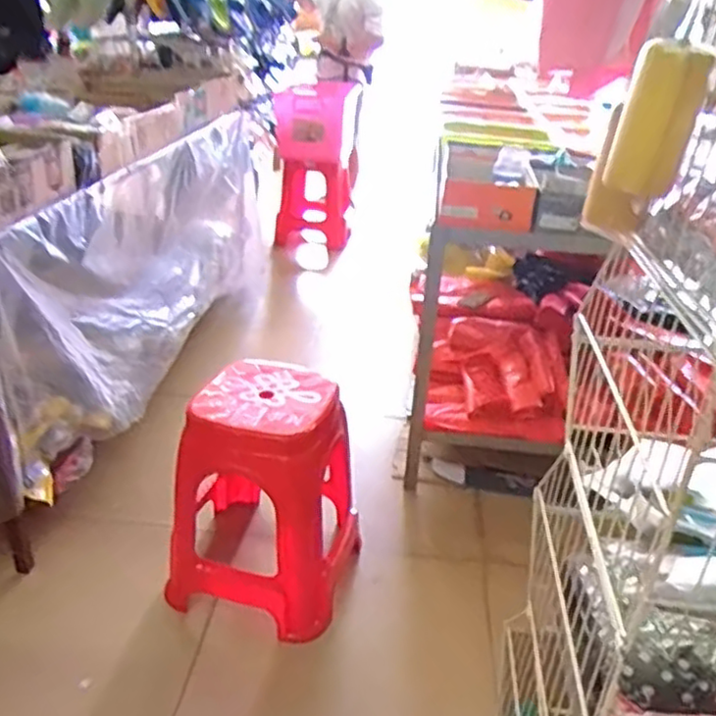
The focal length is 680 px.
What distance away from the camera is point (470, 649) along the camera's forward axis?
1466mm

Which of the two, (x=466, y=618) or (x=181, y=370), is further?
(x=181, y=370)

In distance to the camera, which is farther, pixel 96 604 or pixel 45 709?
pixel 96 604

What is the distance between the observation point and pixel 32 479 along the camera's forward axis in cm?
149.2

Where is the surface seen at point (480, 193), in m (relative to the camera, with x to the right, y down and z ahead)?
(0.274, -0.369, 1.520)

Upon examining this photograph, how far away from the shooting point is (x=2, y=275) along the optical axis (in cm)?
137.4

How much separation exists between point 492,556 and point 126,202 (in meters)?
1.633

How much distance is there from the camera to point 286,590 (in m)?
1.344

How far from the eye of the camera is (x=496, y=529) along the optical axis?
1.688 metres

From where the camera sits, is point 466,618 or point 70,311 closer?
point 466,618

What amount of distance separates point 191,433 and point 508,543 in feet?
2.722

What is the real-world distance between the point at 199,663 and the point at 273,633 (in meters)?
0.159

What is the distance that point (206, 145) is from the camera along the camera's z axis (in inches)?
102.67

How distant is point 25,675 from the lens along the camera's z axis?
1.338 m

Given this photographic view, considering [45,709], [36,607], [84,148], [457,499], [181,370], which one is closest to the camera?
[45,709]

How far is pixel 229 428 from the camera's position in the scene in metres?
1.306

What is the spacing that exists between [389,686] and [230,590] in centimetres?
39.5

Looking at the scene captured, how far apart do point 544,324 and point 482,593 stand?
913 mm

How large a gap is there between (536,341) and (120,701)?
141.7 cm

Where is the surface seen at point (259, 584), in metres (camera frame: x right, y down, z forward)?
(-0.198, 0.455, 1.363)

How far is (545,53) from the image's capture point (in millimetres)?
2010

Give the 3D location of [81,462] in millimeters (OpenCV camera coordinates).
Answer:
(-788, 298, 1933)

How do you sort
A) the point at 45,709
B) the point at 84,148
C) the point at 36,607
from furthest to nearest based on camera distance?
the point at 84,148 → the point at 36,607 → the point at 45,709
